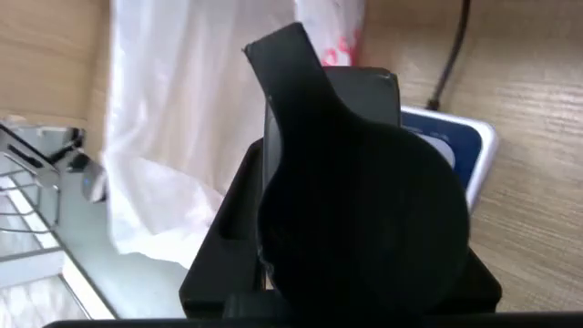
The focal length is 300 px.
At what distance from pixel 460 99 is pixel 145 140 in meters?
0.284

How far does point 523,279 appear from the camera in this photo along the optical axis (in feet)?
0.627

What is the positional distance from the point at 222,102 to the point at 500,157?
25.8cm

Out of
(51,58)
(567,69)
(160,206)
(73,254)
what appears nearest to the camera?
(567,69)

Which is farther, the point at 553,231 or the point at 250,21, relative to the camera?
the point at 250,21

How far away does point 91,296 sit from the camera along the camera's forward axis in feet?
6.392

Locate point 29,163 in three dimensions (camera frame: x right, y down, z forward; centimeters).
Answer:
(-133.9, 0.4, 151.3)

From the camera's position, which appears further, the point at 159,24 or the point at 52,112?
the point at 52,112

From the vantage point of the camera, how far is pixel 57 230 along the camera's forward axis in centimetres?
241.9

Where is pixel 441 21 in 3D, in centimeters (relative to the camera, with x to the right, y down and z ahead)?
(11.2, -10.6, 22.4)

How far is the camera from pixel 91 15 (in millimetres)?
547

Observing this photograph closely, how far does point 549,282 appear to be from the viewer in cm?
18.4

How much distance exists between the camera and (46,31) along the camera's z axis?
0.512 metres

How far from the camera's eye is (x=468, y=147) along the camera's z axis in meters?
0.169

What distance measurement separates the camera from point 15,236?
7.582 ft

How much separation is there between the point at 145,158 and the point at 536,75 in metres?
0.332

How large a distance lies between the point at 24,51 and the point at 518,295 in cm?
72.8

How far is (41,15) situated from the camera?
0.500 metres

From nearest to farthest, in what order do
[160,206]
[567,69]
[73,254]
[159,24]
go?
[567,69], [159,24], [160,206], [73,254]

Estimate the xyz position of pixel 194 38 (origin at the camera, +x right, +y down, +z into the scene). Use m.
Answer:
(-0.093, -0.119, 0.285)

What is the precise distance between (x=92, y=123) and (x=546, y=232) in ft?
2.214

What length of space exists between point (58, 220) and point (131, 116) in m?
2.810

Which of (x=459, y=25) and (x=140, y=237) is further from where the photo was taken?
(x=140, y=237)
